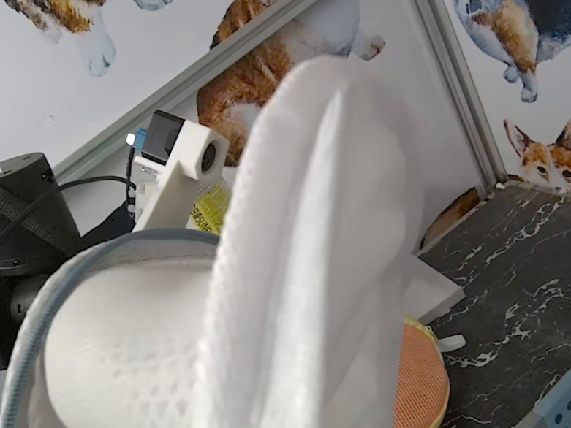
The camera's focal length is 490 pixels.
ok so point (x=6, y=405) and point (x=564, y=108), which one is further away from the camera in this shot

point (x=564, y=108)

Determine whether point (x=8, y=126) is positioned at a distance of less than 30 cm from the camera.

No

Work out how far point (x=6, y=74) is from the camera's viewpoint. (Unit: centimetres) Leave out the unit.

65.0

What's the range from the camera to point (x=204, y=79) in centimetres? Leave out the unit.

71.6

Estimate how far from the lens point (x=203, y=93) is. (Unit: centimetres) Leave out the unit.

73.3

